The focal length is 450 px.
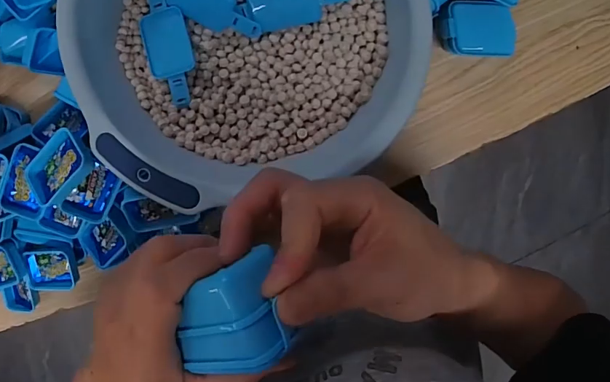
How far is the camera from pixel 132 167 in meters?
0.301

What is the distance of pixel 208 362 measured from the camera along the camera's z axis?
184mm

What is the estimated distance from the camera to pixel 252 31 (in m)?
0.333

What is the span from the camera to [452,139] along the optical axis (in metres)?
0.384

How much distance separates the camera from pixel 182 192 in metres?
0.303

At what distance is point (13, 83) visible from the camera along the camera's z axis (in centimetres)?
36.4

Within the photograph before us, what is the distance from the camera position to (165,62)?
33.7 cm

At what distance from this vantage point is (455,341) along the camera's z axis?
0.362 meters

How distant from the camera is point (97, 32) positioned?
30.1cm
